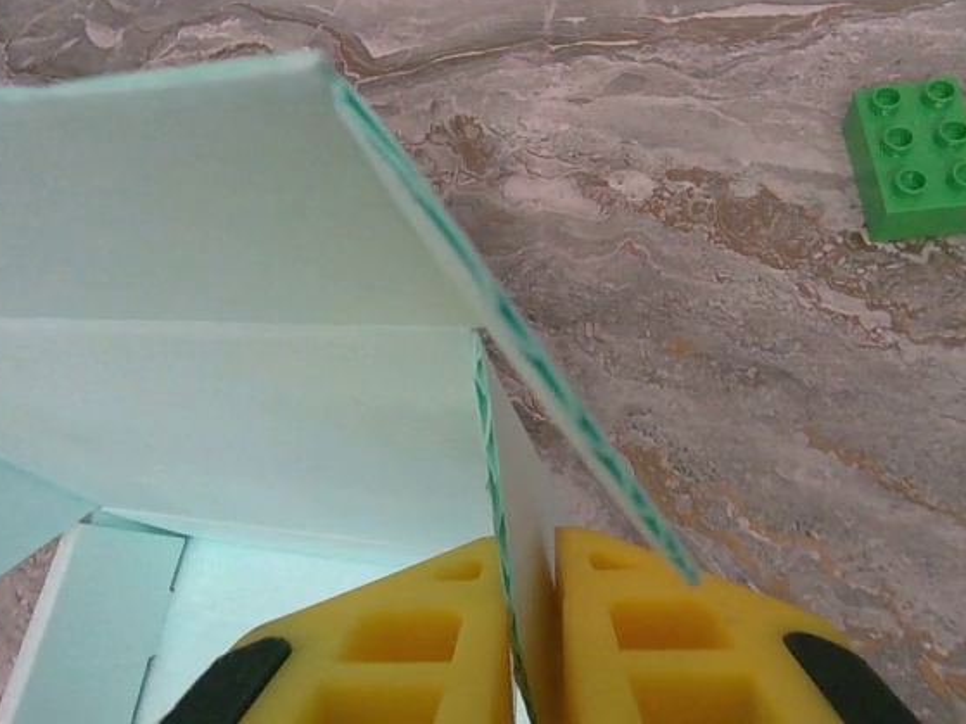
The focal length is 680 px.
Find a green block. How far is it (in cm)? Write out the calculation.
Location: (916, 154)
Edge pixels: (901, 85), (939, 236)
Size in the image = √((939 - 901)² + (236 - 85)²) = 156 px
True size ≈ 5.0 cm
Depth = focal length × true size / size in the image = 680 × 5.0 / 156 = 21.8 cm
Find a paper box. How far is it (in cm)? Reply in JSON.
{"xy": [234, 308], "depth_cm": 9.1}
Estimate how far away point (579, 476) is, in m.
0.209
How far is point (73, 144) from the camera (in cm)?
6.8
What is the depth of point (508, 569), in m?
0.072
